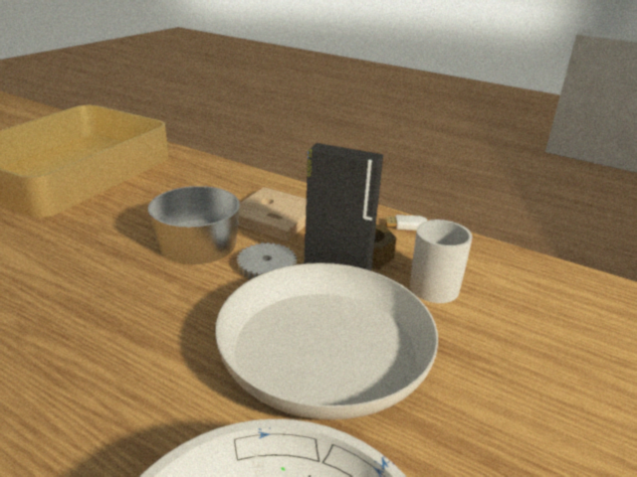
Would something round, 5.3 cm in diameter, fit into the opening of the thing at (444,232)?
no
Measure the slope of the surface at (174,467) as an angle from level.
approximately 82°
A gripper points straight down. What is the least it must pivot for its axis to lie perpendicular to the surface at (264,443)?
approximately 73°
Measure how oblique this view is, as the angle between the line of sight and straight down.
approximately 60°
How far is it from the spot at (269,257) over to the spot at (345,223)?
approximately 7.6 cm
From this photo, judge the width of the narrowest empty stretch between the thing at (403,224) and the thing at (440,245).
approximately 7.0 cm
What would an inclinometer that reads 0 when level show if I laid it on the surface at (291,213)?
approximately 0°
